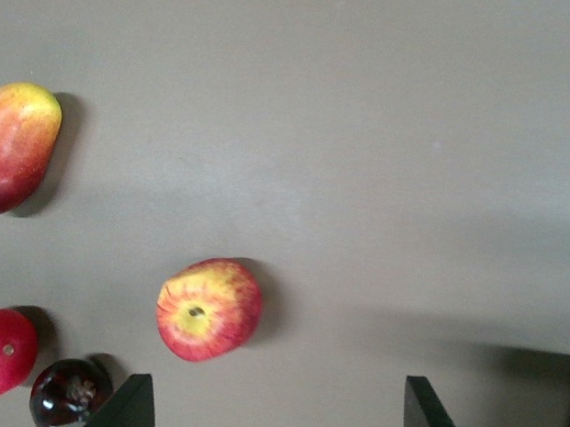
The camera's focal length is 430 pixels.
Seen from the camera, in which direction would pushing the oblong red-yellow mango sideways first bring it nearer to the streaked red-and-yellow apple: right or left?
A: right
B: left
A: right
Wiping the photo from its left edge toward its right edge, which gets reached sooner, the oblong red-yellow mango or the streaked red-and-yellow apple?
A: the oblong red-yellow mango
B: the streaked red-and-yellow apple
A: the oblong red-yellow mango
Suppose the image is cut down the middle and the two halves trade places. Would the small dark maroon fruit @ (69, 392) then sit in the right-hand half?
A: no
B: yes
B: yes
